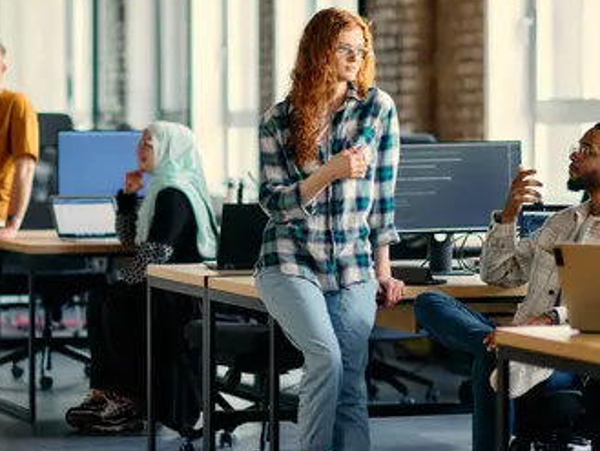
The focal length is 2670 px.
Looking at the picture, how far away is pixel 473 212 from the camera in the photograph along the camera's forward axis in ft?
28.4

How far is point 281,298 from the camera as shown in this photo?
23.1 ft

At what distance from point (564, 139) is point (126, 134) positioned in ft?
9.40

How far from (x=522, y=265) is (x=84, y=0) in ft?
30.6

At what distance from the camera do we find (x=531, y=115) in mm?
13286

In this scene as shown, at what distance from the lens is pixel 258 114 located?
17156mm

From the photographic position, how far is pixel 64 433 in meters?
10.2

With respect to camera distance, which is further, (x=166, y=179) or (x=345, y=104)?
(x=166, y=179)

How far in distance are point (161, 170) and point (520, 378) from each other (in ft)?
9.78

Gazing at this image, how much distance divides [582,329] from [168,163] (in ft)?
13.1

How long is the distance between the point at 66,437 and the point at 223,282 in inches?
96.7

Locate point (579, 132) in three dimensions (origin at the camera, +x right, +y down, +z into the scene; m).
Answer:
(1.34, -0.45, 12.81)

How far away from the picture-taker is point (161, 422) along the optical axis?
959 centimetres

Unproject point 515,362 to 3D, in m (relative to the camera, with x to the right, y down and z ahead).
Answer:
(0.51, 0.33, 6.38)

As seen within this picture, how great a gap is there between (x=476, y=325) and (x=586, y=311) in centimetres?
143

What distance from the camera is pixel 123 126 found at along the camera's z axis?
16314 mm

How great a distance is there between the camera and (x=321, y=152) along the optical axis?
701cm

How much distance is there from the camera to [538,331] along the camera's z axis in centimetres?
576

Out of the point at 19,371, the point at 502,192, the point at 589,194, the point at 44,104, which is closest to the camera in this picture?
the point at 589,194

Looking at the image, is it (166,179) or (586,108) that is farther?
(586,108)

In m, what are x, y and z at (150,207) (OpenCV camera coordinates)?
(-0.53, -0.06, 9.48)

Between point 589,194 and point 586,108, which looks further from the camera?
point 586,108

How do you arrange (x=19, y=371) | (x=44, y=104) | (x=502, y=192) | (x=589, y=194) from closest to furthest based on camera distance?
(x=589, y=194) < (x=502, y=192) < (x=19, y=371) < (x=44, y=104)
